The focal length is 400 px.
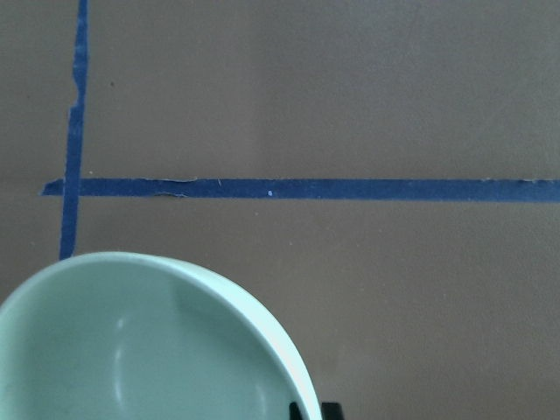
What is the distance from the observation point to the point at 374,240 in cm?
19.2

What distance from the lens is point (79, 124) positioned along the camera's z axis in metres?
0.23

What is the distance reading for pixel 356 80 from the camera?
20.0 centimetres

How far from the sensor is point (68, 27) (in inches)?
9.20

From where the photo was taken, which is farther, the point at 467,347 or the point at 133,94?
the point at 133,94

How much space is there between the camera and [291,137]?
204 millimetres

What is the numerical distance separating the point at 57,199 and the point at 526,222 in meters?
0.24

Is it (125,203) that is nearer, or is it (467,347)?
(467,347)

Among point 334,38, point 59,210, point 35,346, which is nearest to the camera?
point 35,346

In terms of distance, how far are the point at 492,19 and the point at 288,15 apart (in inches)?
3.86

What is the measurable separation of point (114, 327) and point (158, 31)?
0.16 metres

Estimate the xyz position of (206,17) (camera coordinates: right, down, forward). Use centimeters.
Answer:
(-4.0, -10.3, 21.8)

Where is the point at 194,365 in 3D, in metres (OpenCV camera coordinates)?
(-0.040, 0.072, 0.187)

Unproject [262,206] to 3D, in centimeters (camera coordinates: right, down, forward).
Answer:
(-0.9, -0.1, 20.4)

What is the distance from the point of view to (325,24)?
0.20m

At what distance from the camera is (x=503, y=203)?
183mm

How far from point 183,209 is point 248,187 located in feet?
0.12

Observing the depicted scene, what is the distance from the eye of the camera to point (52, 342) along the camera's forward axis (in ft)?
0.59

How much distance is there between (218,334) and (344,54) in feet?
0.49

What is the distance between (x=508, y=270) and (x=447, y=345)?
0.04m

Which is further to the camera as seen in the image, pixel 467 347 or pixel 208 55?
pixel 208 55

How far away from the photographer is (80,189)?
8.83 inches

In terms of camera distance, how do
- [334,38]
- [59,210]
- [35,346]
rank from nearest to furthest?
1. [35,346]
2. [334,38]
3. [59,210]
